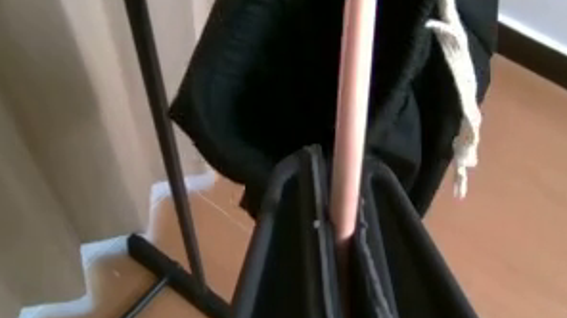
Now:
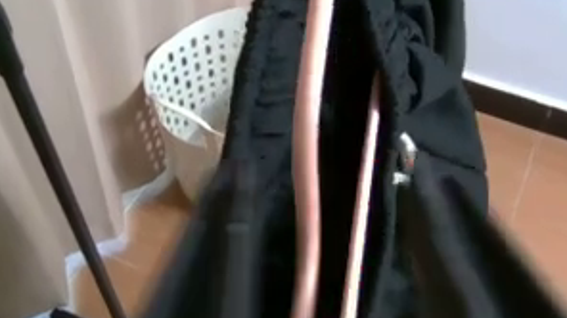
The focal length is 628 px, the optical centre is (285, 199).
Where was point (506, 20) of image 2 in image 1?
out of view
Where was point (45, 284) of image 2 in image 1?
[126, 206]
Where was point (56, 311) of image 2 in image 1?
[134, 236]
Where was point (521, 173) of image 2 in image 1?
out of view
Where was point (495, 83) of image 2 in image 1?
out of view
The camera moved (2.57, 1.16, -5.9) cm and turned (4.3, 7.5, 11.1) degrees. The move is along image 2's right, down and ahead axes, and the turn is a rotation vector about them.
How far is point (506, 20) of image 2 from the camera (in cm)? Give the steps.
Same point in image 1: out of view, so can't triangulate
Depth by eye ≈ 149.3 cm
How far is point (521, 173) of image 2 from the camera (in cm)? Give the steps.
Same point in image 1: out of view, so can't triangulate
Depth by eye ≈ 155.3 cm
